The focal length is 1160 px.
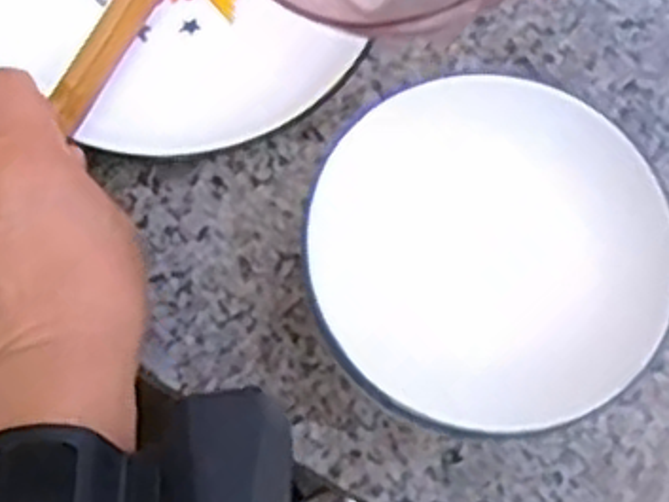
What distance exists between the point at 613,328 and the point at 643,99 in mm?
144

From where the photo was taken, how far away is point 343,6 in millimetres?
422

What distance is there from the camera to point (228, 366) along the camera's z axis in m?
0.46

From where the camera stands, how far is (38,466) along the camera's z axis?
309 mm

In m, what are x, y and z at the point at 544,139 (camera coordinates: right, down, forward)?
(0.072, -0.039, 0.410)

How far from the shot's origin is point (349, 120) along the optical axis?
0.49m

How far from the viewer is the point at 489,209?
0.41 metres

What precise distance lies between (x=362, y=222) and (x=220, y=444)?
109mm

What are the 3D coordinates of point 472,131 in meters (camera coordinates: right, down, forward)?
(0.047, -0.041, 0.408)

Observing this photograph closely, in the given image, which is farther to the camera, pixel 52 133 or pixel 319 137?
pixel 319 137

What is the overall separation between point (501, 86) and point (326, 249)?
3.34 inches

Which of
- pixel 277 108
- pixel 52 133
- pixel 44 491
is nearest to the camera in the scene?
pixel 44 491

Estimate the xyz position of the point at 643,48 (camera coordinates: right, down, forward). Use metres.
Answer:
(0.131, -0.086, 0.511)

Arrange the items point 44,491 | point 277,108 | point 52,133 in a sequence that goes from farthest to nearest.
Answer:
point 277,108
point 52,133
point 44,491

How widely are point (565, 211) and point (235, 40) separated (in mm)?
159

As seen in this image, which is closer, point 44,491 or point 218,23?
point 44,491

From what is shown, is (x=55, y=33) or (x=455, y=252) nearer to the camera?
(x=455, y=252)

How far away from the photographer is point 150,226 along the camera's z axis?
1.549 ft

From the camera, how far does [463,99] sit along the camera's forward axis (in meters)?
0.41

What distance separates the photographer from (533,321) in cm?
39.8

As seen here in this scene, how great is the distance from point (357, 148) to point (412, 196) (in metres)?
0.03

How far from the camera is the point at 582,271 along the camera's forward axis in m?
0.40

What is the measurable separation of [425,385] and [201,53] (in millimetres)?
179
